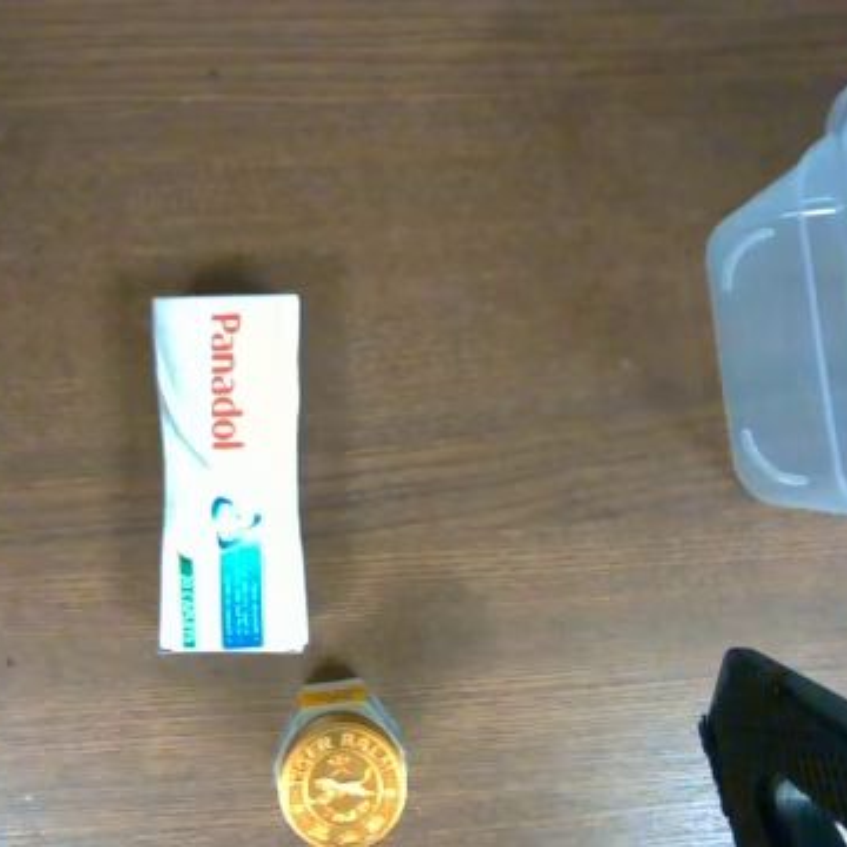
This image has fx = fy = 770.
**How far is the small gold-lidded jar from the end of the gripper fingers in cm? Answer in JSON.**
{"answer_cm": 15.3}

